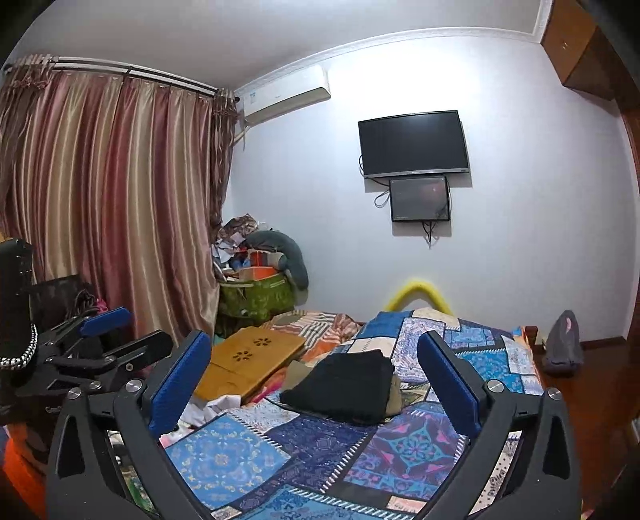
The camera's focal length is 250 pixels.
Input: quick q: the blue patchwork bedspread at pixel <320, 448> under 0.9 metres from the cam?
Options: No | Yes
Output: Yes
Input: What's the depth to the khaki garment at pixel <394, 400>?
Options: 0.3 metres | 0.8 metres | 0.5 metres
Output: 0.5 metres
Input: what is distance of pixel <181, 292> to the camera
Options: 1.6 metres | 0.3 metres | 0.7 metres
Output: 1.6 metres
Input: Estimate, in the real 3D scene, the distance from the blue patchwork bedspread at pixel <320, 448> to the khaki garment at pixel <394, 400>. No need to be exact.
Output: 0.2 metres.
Input: Compare the wooden lap tray at pixel <248, 356> with pixel <340, 261>: which one is closer to the camera?
Options: the wooden lap tray at pixel <248, 356> | pixel <340, 261>
Output: the wooden lap tray at pixel <248, 356>
Input: How far back from the lens is pixel <434, 409>?
Options: 0.9 metres | 0.4 metres
Output: 0.4 metres
